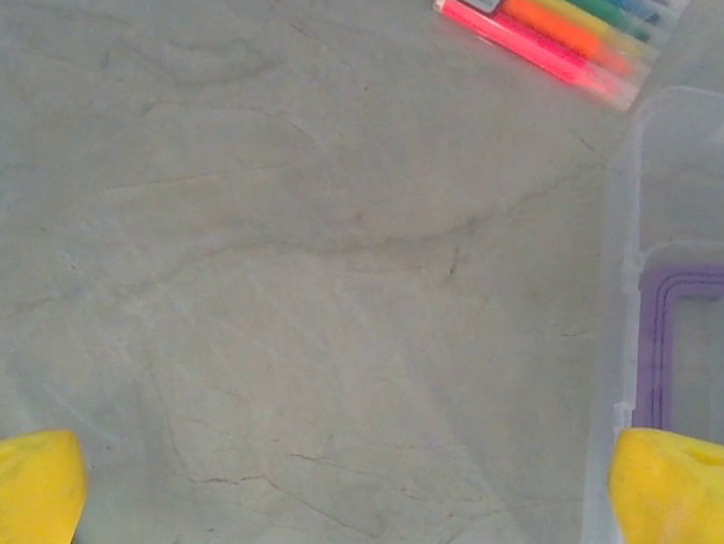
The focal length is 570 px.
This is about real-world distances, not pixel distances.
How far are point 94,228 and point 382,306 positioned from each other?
0.527ft

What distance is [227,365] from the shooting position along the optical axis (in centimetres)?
28.6

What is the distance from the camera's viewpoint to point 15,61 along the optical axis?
12.68 inches

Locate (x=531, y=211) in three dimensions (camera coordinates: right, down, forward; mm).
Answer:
(95, -34, 321)

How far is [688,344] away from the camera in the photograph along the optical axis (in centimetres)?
30.7

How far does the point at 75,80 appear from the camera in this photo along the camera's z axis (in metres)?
0.32

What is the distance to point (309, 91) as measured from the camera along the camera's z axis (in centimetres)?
33.0

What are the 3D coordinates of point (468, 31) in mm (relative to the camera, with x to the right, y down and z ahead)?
(66, -151, 349)

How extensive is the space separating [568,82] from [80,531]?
358 millimetres

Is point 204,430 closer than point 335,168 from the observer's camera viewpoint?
Yes

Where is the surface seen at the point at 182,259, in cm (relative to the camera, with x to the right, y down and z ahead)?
(-9.6, -0.7, 29.8)

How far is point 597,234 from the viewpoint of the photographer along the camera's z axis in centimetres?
32.0

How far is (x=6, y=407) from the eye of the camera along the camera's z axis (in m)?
0.27

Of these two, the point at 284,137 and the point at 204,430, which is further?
the point at 284,137

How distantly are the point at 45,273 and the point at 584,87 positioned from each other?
32.7cm

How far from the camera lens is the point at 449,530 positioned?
0.27 m

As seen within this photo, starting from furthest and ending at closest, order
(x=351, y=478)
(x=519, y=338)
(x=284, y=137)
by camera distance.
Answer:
(x=284, y=137)
(x=519, y=338)
(x=351, y=478)

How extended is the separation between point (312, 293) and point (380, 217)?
0.06m

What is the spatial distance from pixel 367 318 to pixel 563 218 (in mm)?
125

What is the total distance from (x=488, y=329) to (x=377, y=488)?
0.10 m

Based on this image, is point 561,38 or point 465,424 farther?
point 561,38

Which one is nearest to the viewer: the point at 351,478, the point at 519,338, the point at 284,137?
the point at 351,478

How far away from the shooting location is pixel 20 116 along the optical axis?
12.32 inches
